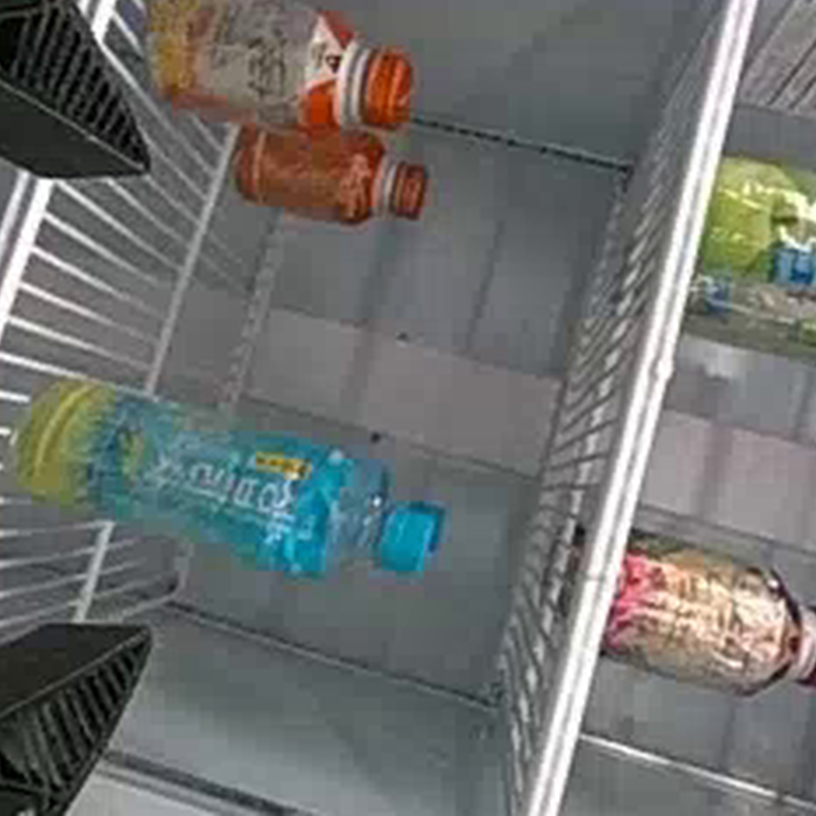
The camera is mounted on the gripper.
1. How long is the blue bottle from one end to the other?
roughly 207 millimetres
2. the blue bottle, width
roughly 53 millimetres
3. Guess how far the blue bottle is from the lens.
roughly 357 millimetres
